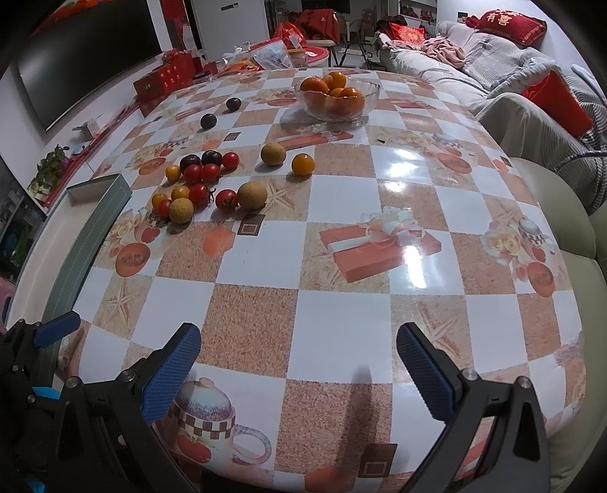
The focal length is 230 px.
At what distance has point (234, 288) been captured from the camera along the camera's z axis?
0.561 feet

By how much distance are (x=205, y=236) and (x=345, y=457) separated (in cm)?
20.5

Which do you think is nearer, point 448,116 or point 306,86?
point 306,86

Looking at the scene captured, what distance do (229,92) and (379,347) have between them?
0.558 metres

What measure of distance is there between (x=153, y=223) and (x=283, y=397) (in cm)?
21.5

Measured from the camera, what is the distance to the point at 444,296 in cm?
15.0

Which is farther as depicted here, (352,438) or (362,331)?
(362,331)

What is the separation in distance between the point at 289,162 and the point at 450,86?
110.8cm

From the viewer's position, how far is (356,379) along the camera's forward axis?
0.127m

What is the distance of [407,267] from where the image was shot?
0.547 ft

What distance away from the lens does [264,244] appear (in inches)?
7.45

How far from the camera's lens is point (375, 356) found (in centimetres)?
13.4

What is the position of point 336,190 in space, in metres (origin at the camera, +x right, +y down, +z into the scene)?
(0.037, -0.066, 0.214)

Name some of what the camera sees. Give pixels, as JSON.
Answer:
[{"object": "bowl", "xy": [336, 97]}, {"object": "tray", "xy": [95, 216]}]

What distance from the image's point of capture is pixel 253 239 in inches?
7.59

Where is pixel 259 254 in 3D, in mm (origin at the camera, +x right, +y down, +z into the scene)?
(-30, -4, 185)

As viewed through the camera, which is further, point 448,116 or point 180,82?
point 180,82

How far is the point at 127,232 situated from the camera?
217mm
